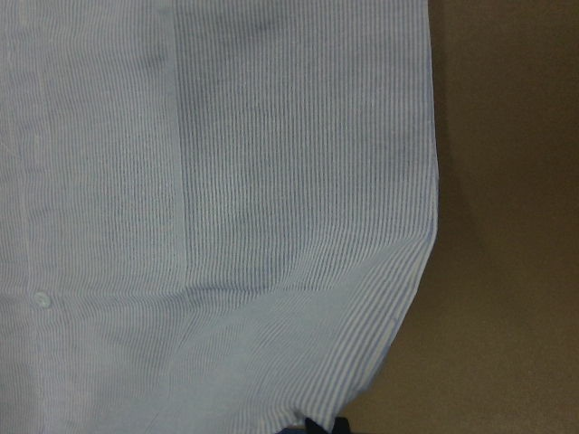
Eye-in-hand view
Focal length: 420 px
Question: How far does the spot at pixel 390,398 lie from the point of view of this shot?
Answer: 0.256 meters

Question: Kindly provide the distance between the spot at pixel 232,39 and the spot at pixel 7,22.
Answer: 0.168 meters

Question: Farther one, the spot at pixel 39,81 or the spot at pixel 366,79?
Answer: The spot at pixel 39,81

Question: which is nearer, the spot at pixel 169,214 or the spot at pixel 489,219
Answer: The spot at pixel 489,219

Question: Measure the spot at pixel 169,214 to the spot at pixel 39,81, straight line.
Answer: 0.132 meters

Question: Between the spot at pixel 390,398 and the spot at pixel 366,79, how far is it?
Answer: 0.191 meters

